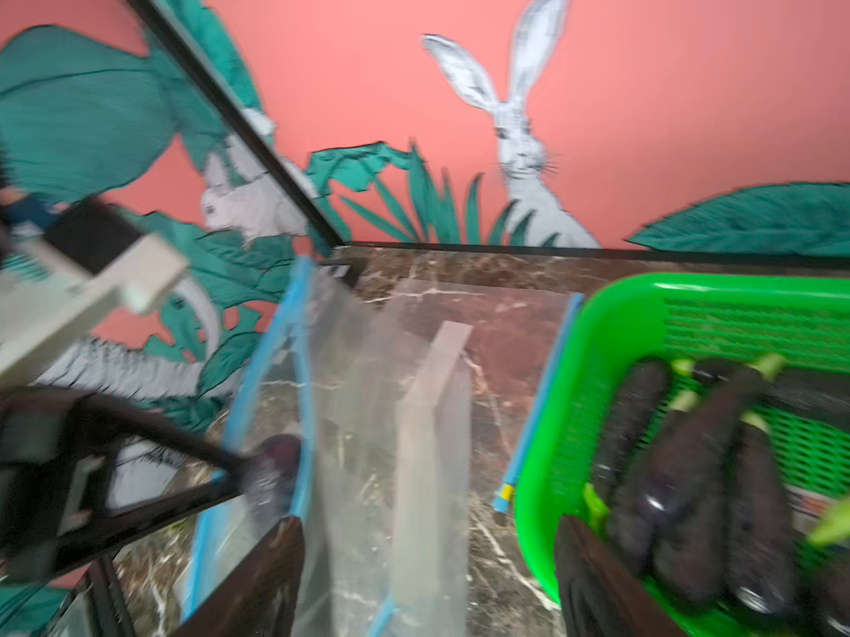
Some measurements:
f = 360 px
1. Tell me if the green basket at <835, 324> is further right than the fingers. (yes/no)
Yes.
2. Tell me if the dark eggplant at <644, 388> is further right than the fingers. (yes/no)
Yes.
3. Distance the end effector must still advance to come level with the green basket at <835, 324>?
~6.9 inches.
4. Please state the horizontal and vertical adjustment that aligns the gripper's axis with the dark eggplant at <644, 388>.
7.8 inches to the right; 4.1 inches down.
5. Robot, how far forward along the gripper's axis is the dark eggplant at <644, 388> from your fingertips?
~8.2 inches.
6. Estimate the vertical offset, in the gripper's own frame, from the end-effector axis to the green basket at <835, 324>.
1.0 inches down.
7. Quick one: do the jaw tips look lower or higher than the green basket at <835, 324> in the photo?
Lower.
